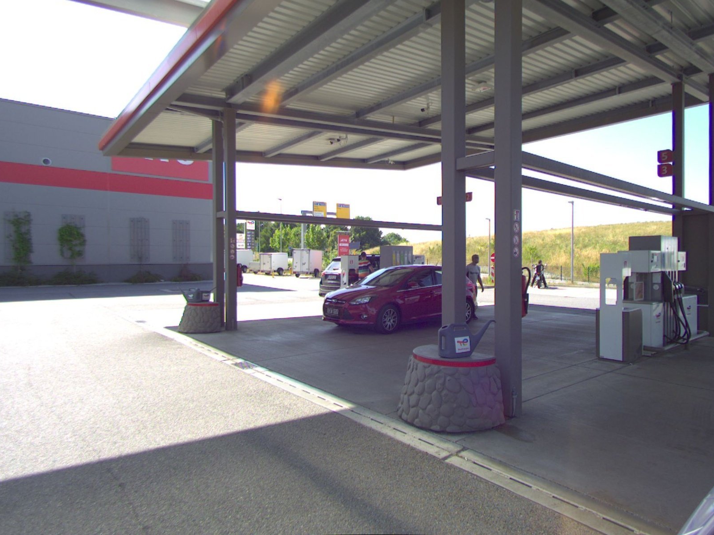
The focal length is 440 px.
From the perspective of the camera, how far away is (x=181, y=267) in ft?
93.4

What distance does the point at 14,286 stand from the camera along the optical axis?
907 inches

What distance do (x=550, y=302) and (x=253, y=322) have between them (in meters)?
11.7

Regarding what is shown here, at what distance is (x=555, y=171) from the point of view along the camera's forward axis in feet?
15.9

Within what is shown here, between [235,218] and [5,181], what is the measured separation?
20.5 m

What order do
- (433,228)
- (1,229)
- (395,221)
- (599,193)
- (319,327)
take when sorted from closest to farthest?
(599,193)
(319,327)
(395,221)
(433,228)
(1,229)

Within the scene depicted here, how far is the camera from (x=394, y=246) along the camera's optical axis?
13.0 metres

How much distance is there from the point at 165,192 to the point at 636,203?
26.4m

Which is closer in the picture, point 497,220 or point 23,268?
point 497,220

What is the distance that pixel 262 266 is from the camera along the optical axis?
4230 centimetres

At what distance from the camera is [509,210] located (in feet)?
13.9

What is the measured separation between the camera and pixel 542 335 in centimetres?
930

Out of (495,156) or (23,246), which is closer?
(495,156)

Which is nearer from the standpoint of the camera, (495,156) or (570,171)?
(495,156)

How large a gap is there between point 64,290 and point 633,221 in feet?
231

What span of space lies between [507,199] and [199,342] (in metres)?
6.61

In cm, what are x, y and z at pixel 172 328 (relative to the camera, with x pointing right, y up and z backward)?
(-409, -130, -1007)

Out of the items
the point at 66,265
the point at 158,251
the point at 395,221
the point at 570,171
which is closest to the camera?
the point at 570,171

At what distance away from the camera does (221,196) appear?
10.3 m

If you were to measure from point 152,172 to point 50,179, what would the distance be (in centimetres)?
509

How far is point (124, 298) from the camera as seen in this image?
17619 mm

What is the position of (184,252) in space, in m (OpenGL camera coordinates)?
(-10.89, 0.94, -28.64)

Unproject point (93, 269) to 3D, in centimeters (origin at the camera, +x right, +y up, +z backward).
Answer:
(-1475, -14, -2565)
